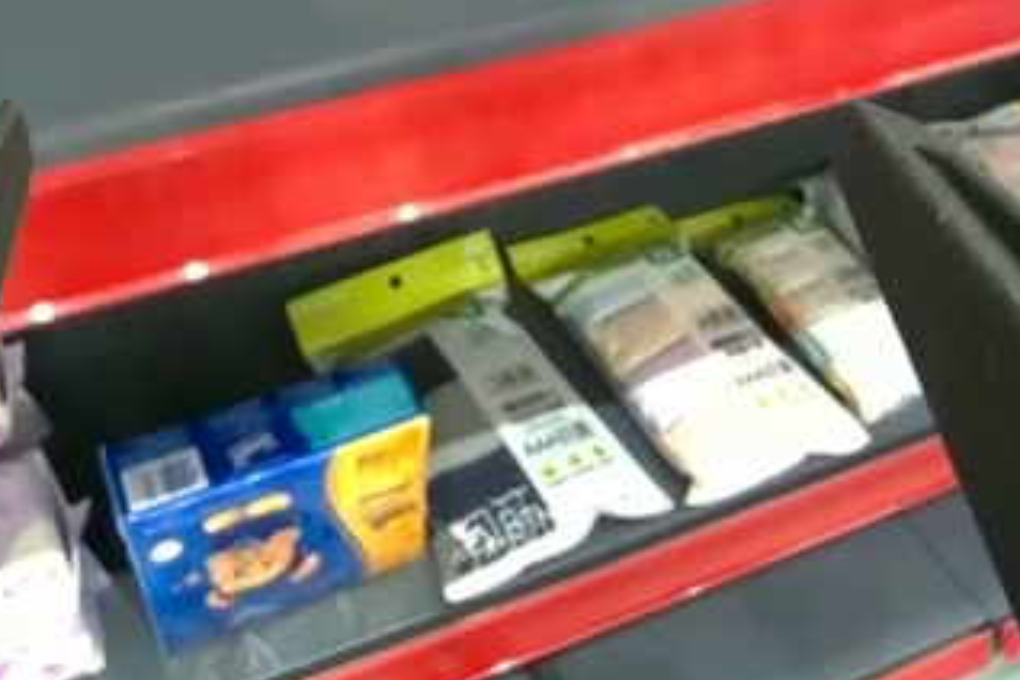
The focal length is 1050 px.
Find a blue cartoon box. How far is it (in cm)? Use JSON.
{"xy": [274, 489], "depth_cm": 52.1}
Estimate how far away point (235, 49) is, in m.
0.305
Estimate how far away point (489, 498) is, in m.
0.623
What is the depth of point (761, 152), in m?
0.857
